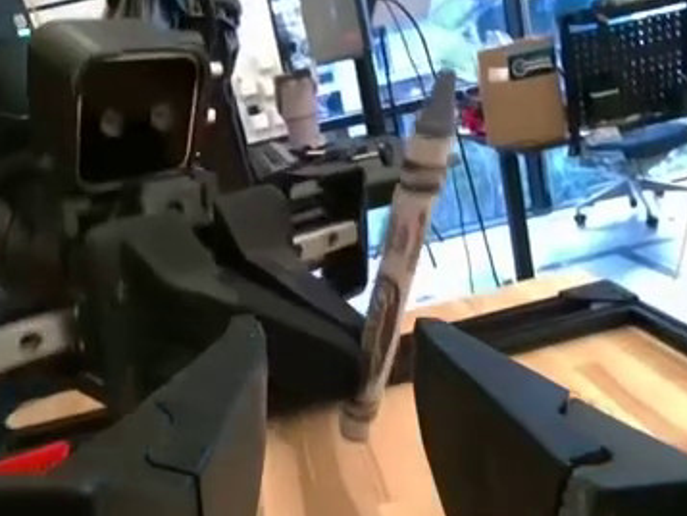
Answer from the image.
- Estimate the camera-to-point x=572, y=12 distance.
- 2.07 meters
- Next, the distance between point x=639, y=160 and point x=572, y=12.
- 1.71 meters
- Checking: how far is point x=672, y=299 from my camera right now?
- 2.60 meters
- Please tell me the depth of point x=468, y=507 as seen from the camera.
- 0.08 meters
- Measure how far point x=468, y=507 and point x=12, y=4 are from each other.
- 0.23 meters
